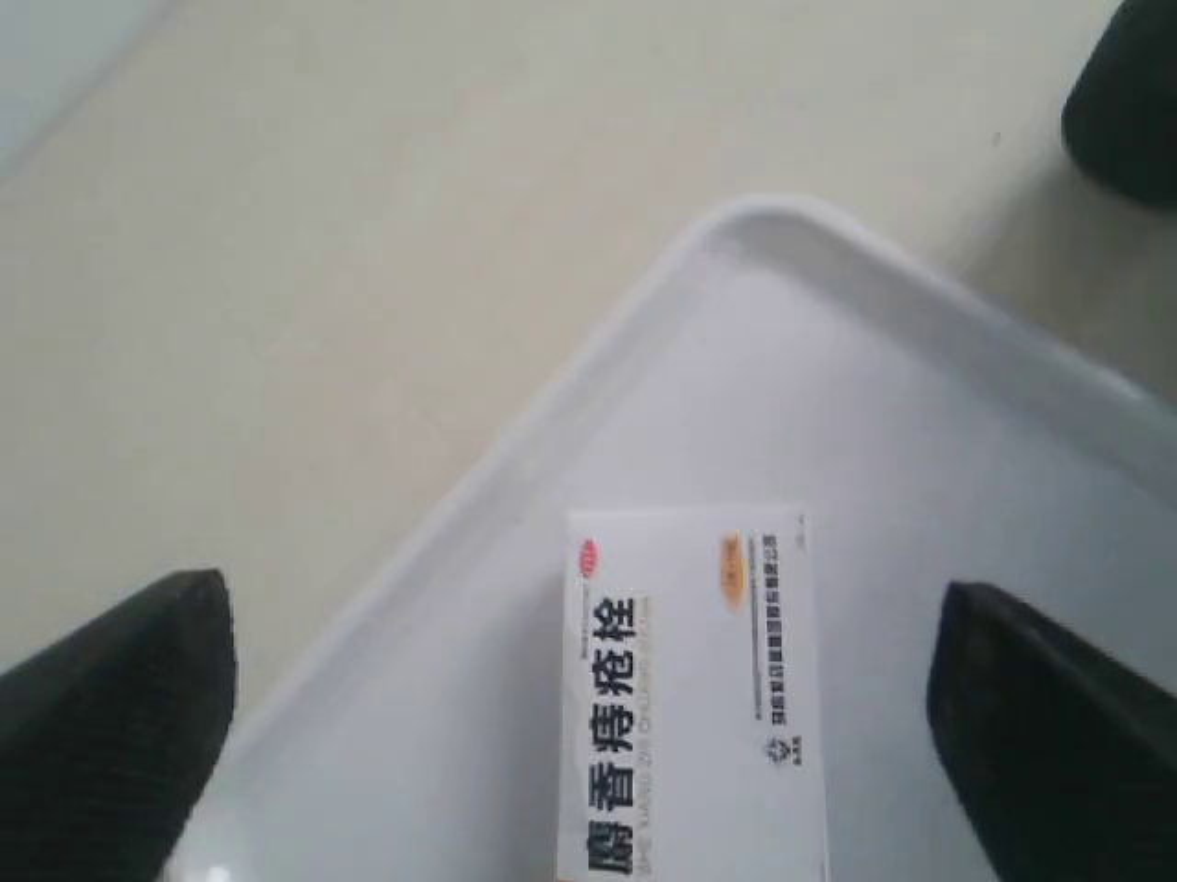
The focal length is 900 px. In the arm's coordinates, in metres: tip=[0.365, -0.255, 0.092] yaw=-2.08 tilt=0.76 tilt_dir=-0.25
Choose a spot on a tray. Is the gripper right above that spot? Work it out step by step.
Tray: pixel (786, 362)
Where the gripper would land: (687, 688)
Offset right in the picture ≈ 0.027 m
Offset up in the picture ≈ 0.092 m
Picture right, in the arm's axes = (cos(yaw), sin(yaw)) = (cos(-2.08), sin(-2.08)) = (-0.487, -0.873)
Picture up, in the arm's axes = (-sin(yaw), cos(yaw)) = (0.873, -0.487)
Move = offset right × picture right + offset up × picture up = 0.027 × (-0.487, -0.873) + 0.092 × (0.873, -0.487) = (0.067, -0.068) m
Target = tip + move = (0.365, -0.255) + (0.067, -0.068) = (0.432, -0.323) m
Length of the move = √(0.067² + (-0.068)²) = 0.095 m
Lined up (within 0.02 m)? 0.095 ≥ 0.02, so no
